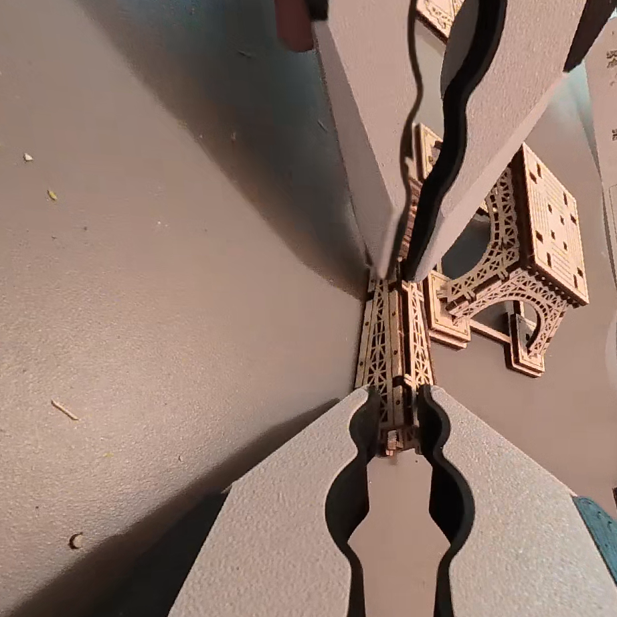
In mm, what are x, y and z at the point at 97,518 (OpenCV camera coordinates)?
(-41, 42, 107)

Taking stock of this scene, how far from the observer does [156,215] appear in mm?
142

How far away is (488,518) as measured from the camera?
8.0 centimetres

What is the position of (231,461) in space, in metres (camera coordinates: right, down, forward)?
(-0.018, 0.038, 0.128)

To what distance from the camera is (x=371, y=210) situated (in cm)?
15.8

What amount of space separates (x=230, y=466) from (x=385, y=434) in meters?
0.045

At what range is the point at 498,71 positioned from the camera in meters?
0.141

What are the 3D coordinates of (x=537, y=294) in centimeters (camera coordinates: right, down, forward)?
(8.8, -0.4, 20.1)

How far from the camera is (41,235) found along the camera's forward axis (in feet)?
0.406

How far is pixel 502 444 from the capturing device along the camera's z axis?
0.099 m

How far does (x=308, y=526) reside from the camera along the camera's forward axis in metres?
0.083

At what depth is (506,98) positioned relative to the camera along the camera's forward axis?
5.65 inches

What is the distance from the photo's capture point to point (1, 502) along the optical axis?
0.099 m
